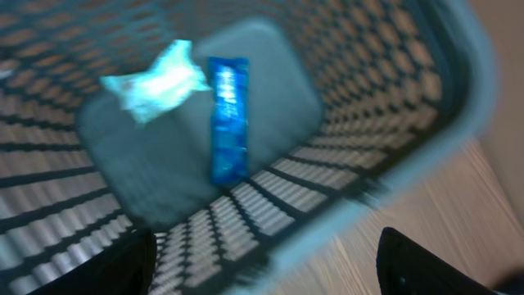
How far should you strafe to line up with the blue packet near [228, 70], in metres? left: 0.054
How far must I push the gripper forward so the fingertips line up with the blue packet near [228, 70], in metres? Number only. 0.350
